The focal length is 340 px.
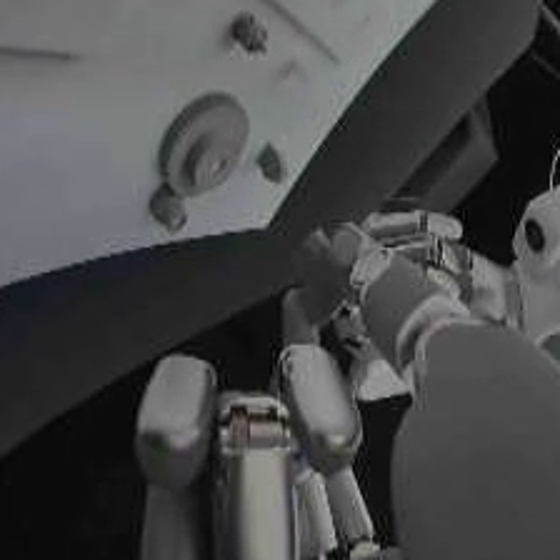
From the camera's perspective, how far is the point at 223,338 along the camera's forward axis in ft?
3.03

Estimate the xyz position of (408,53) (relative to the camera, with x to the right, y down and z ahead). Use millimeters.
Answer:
(119, -193, 309)

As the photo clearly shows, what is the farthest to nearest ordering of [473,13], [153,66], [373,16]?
[473,13] → [373,16] → [153,66]

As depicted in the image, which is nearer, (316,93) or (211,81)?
(211,81)

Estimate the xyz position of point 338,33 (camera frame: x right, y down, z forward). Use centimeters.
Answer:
(3.2, -13.8, 21.5)

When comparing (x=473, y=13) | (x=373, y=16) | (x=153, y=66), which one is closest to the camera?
(x=153, y=66)

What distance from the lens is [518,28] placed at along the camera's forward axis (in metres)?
0.40

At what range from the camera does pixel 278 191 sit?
1.146 ft

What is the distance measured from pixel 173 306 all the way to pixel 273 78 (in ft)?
0.72

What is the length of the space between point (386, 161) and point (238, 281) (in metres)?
0.28

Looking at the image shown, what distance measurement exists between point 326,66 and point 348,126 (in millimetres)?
118

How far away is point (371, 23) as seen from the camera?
0.23m

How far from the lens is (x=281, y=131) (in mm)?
275

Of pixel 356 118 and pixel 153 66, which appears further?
pixel 356 118

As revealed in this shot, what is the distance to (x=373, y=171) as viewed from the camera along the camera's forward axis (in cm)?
51.8

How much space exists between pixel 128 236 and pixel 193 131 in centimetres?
7.8

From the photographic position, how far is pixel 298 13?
180mm

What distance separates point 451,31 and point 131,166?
1.118ft

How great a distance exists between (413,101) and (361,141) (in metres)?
0.09

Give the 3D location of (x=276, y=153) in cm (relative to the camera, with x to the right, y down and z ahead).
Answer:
(-0.5, -8.0, 26.9)

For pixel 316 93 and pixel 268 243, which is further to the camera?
pixel 268 243

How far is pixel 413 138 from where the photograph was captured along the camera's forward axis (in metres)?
0.53

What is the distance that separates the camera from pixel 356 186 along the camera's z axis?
20.32 inches
